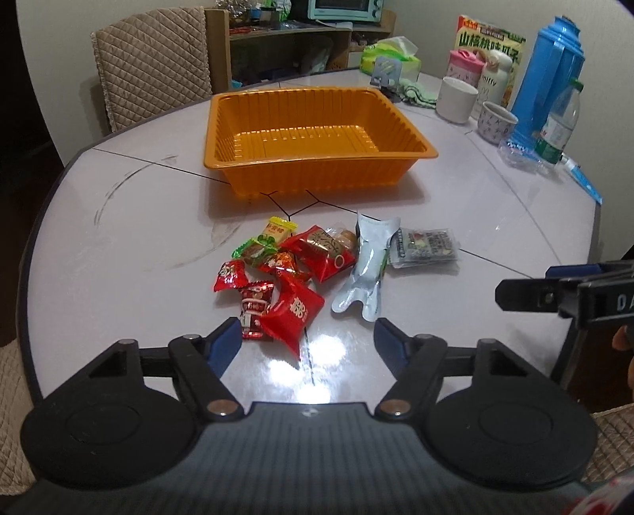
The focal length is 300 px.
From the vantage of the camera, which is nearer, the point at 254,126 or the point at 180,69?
the point at 254,126

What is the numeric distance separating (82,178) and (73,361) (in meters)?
0.317

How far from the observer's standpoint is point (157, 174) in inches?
14.90

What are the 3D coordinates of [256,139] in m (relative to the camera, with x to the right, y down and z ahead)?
(-0.085, -0.174, 0.438)

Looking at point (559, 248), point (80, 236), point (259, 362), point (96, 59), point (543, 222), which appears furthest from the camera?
point (96, 59)

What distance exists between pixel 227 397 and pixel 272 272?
8.24 inches

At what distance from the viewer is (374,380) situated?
0.228m

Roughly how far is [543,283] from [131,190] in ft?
1.495

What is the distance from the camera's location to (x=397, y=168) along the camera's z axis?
0.356 metres

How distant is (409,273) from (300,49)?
4.904 feet

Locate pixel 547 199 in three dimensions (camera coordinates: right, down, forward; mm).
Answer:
(448, -95, 418)

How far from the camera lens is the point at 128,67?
764mm

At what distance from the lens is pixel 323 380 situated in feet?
0.743

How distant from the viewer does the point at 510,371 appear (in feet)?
0.232

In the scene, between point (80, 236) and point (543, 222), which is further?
point (543, 222)

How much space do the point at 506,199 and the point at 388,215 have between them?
0.761 ft

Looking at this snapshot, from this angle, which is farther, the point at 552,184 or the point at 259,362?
the point at 552,184

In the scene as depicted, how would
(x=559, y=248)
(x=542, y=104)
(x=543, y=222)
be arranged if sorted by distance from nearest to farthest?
1. (x=559, y=248)
2. (x=543, y=222)
3. (x=542, y=104)

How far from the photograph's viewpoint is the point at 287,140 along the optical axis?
0.442 metres

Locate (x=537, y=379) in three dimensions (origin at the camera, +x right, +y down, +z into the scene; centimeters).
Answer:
(6.2, 3.6, 5.7)

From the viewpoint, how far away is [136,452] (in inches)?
1.55

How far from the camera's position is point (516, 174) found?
455 mm

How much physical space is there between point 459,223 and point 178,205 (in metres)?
0.362
